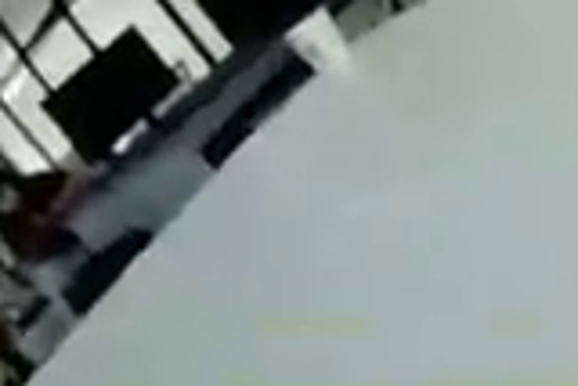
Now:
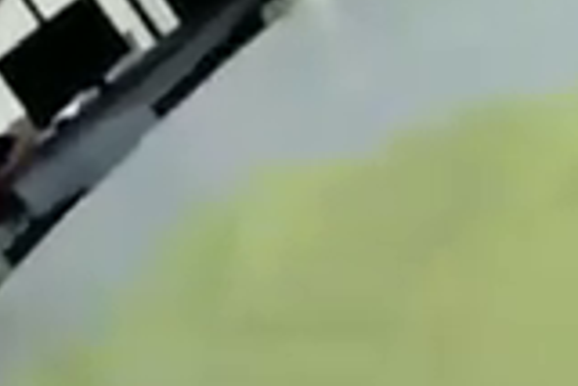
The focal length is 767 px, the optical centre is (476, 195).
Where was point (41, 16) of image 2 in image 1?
[93, 45]
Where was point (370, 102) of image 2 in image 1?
[345, 296]
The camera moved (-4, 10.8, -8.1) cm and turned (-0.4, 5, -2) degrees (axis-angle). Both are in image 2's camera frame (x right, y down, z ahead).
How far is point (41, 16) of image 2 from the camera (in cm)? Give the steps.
Same point in image 1: (93, 45)
Lens distortion: too large to triangulate
Depth by eye ~ 472.4 cm
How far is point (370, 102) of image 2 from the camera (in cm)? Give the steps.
Same point in image 1: (345, 296)
Lens distortion: small
Without the rotation = (345, 296) rotated by (0.4, -5, 2) degrees = (272, 287)
Shift in y = 287 - 102 = 185 px
Pixels from centre = 287 - 195 = 92 px
Depth = (focal length * move down - pixels from centre * move ahead) / shift = (767 * 10.8 - 92 * (-8.1)) / 185 = (8283.6 - (-745.2)) / 185 = 9028.8 / 185 = 48.8 cm
